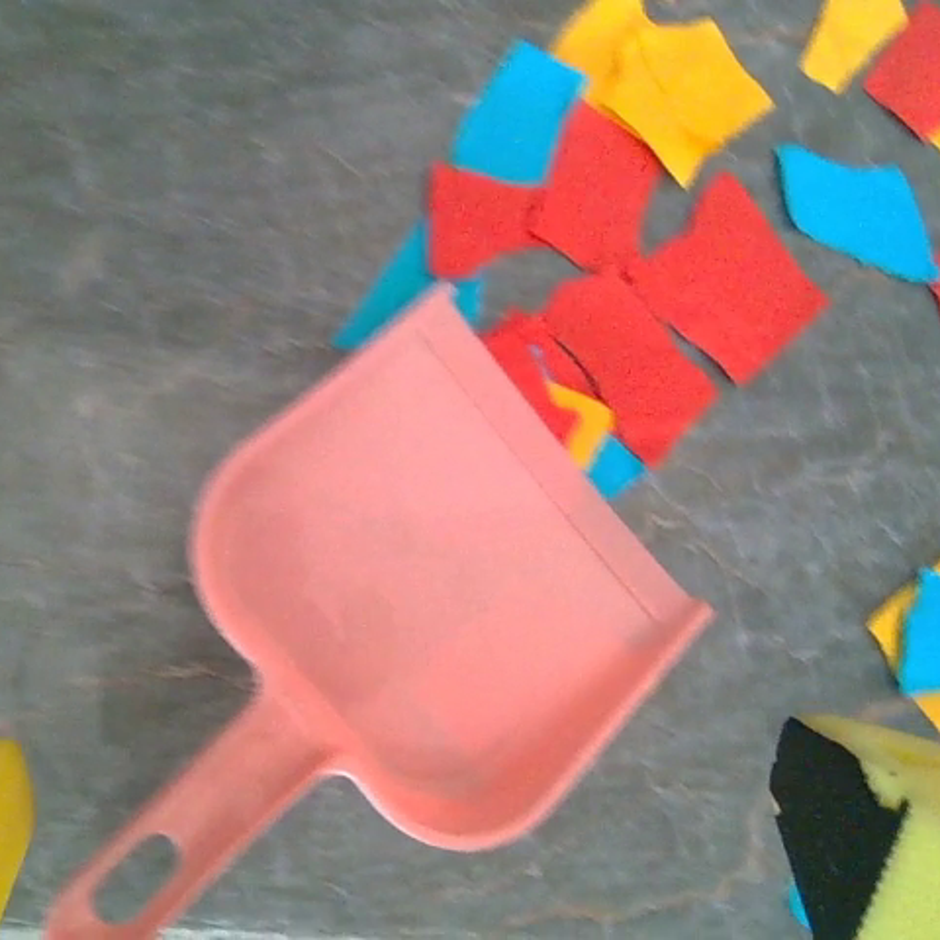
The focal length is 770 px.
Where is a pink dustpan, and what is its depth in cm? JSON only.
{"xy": [418, 610], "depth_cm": 24.9}
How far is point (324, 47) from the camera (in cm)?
26.8
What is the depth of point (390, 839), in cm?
23.9
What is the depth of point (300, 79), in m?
0.265
